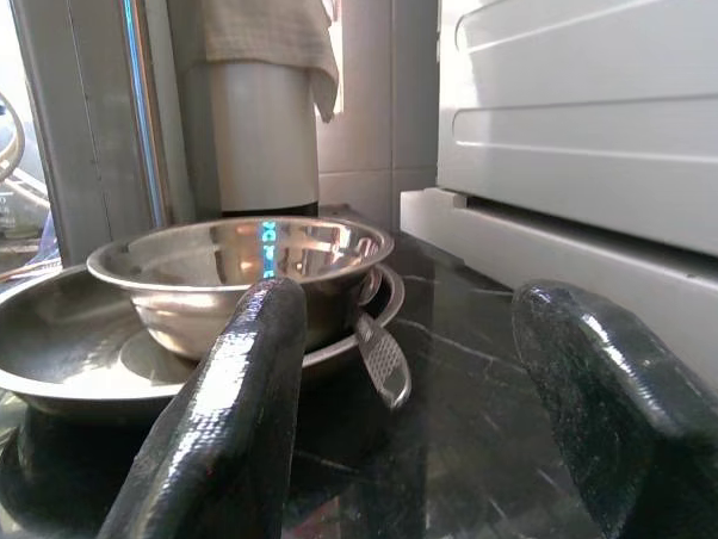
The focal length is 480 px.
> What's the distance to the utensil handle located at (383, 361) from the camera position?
About 14.2 centimeters
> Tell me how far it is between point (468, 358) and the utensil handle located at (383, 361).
About 10.8 centimeters
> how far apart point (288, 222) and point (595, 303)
About 23.1 centimeters
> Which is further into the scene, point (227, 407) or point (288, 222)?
Point (288, 222)
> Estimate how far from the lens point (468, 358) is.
About 23.8 centimeters
